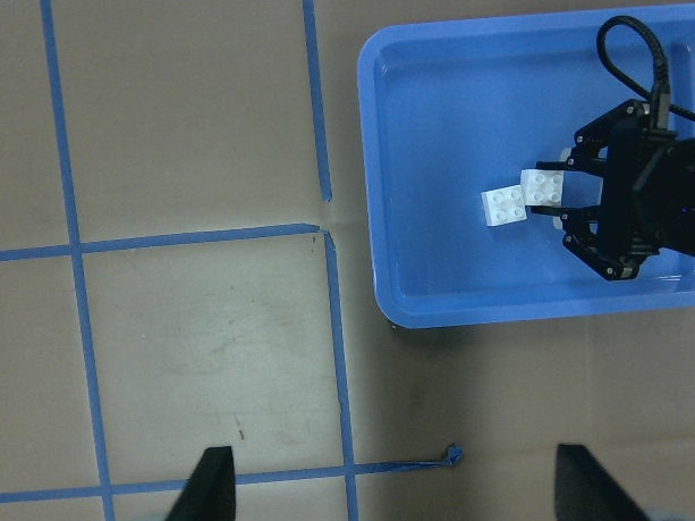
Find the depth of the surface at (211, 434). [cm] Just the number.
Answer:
51.6
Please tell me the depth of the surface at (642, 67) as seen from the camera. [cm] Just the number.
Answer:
48.0
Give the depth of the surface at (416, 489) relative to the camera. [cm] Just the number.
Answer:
51.7
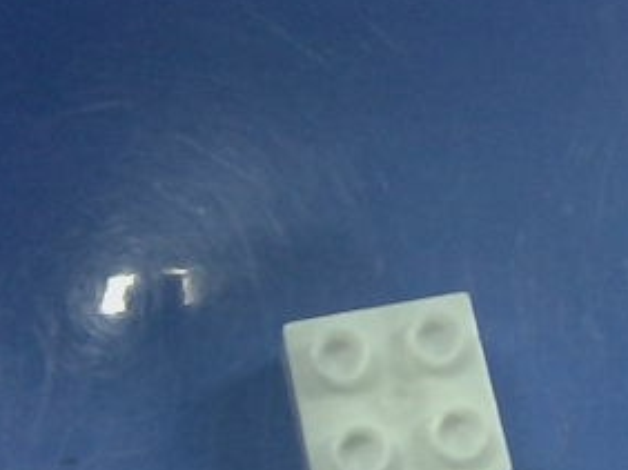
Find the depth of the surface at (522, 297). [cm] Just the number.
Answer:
19.4
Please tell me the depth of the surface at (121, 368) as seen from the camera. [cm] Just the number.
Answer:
18.7
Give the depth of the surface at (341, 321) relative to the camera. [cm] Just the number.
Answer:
17.0
